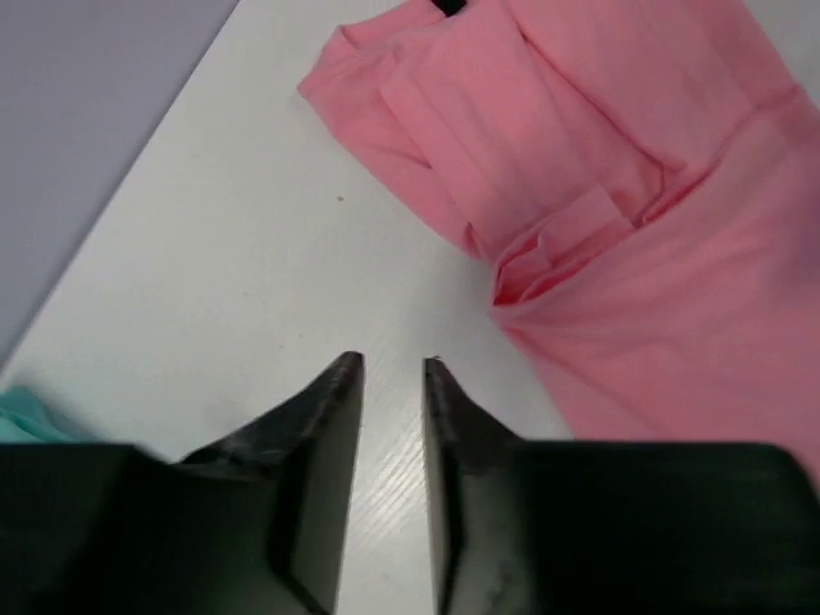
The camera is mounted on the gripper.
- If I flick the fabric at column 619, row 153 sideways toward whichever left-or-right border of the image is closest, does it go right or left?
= right
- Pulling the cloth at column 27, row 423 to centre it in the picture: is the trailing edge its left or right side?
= left
